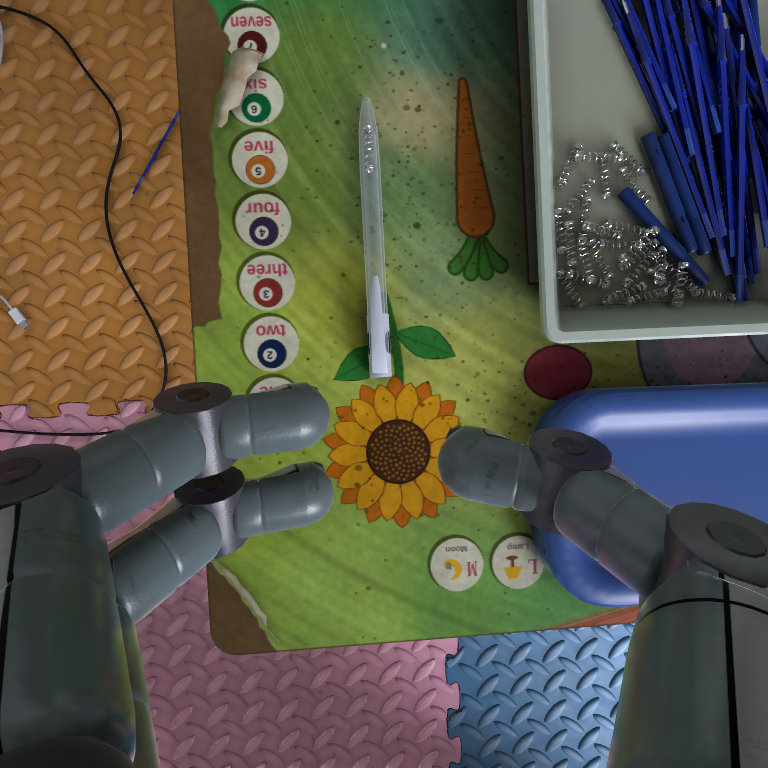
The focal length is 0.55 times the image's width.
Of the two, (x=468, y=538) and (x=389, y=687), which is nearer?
(x=468, y=538)

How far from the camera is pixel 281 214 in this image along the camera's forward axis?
0.202m

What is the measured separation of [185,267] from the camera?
0.502 metres

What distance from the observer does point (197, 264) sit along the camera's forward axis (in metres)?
0.201

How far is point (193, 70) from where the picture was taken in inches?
7.86

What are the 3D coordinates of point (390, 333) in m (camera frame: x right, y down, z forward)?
(0.003, -0.024, 0.205)

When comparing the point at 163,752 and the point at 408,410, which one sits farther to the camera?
the point at 163,752

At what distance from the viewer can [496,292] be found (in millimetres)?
207

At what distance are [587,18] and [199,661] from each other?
2.149 feet

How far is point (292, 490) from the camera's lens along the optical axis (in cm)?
10.7

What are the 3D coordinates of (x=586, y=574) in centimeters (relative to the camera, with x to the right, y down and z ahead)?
(8.9, 8.4, 19.4)

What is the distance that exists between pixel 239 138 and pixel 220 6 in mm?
60

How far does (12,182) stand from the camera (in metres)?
0.492

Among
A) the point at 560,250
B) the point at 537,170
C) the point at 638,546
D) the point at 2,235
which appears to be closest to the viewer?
the point at 638,546

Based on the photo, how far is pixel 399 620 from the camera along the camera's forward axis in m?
0.207

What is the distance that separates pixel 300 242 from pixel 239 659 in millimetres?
508

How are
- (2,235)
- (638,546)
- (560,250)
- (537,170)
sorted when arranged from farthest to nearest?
(2,235) > (560,250) > (537,170) > (638,546)

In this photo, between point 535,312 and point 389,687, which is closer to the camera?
point 535,312

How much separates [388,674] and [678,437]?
0.466 m

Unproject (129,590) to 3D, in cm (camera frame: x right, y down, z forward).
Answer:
(-4.7, 3.8, 8.1)

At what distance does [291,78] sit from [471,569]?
243 millimetres

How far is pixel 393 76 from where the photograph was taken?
0.204m

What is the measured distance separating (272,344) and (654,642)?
0.578ft
